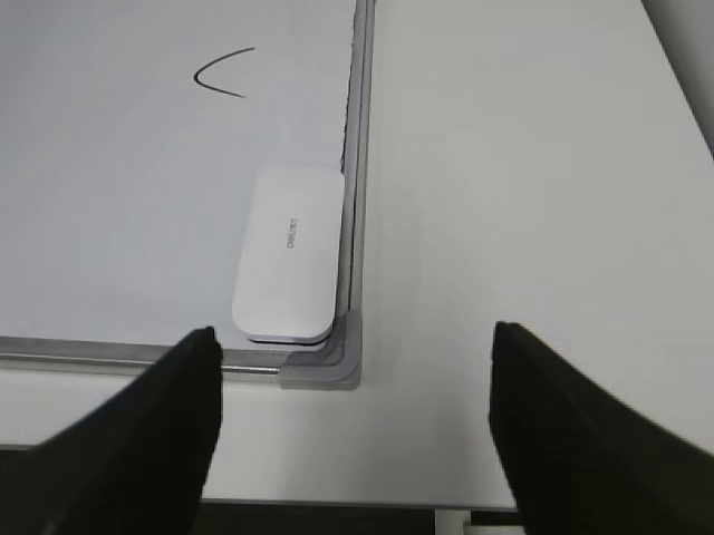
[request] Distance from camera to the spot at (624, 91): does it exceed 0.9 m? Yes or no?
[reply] No.
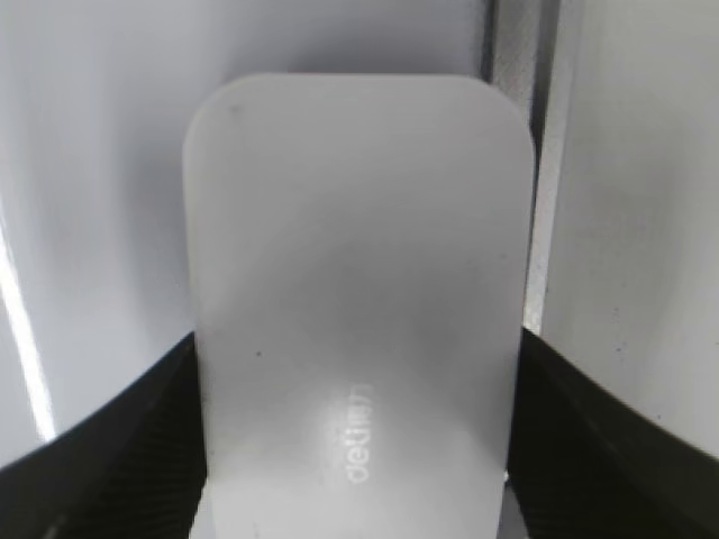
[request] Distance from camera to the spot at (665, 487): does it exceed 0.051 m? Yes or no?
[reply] Yes.
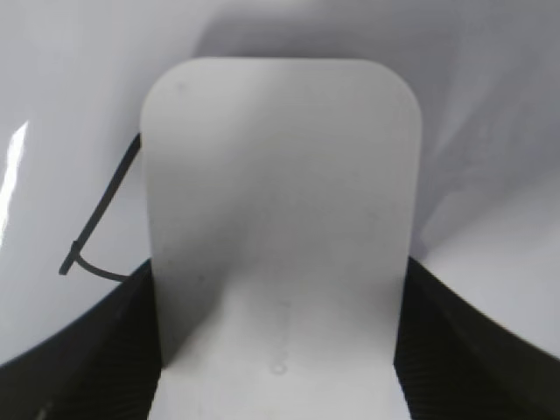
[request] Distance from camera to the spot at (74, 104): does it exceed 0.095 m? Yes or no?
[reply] Yes.
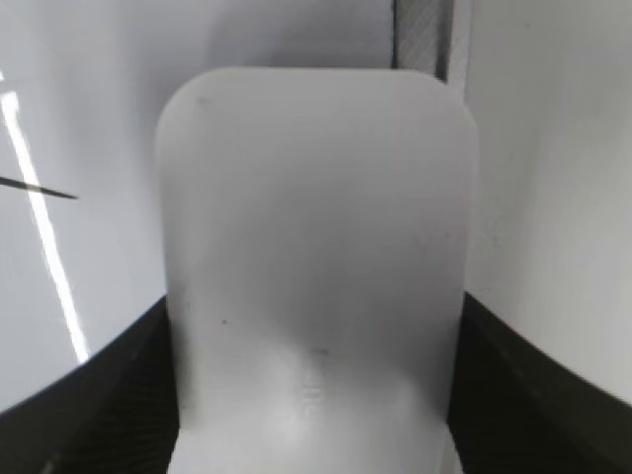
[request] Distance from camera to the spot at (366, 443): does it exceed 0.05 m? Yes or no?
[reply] Yes.
